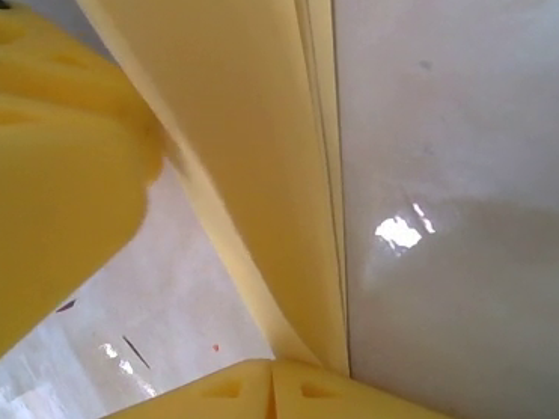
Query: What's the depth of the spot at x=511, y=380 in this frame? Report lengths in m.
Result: Close to 0.068m.
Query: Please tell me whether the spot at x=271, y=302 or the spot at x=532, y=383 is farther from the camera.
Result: The spot at x=271, y=302 sits farther back.
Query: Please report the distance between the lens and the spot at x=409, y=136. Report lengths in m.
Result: I'd say 0.069m.
